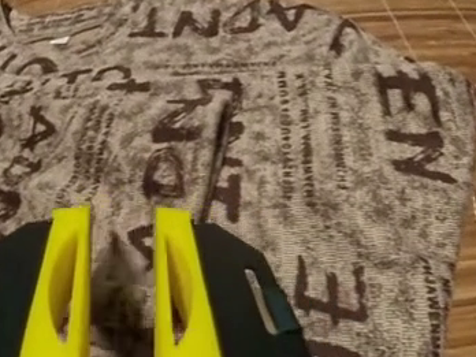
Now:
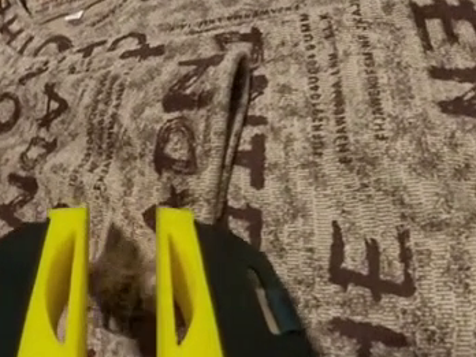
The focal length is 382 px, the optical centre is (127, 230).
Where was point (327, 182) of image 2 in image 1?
[294, 222]
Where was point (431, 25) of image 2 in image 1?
[392, 94]
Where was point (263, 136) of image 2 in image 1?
[238, 176]
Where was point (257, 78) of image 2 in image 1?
[235, 124]
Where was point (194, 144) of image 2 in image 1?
[182, 172]
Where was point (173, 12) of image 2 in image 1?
[158, 52]
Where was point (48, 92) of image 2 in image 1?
[34, 114]
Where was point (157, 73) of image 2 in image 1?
[147, 107]
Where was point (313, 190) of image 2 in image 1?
[282, 228]
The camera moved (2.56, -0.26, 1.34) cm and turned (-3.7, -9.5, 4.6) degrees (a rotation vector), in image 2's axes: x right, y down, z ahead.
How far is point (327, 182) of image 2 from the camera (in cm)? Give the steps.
Match in image 1: (294, 222)
Lens distortion: too large to triangulate
Depth by eye ≈ 15.5 cm
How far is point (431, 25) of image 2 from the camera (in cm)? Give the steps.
Match in image 1: (392, 94)
Lens distortion: too large to triangulate
Depth by eye ≈ 13.5 cm
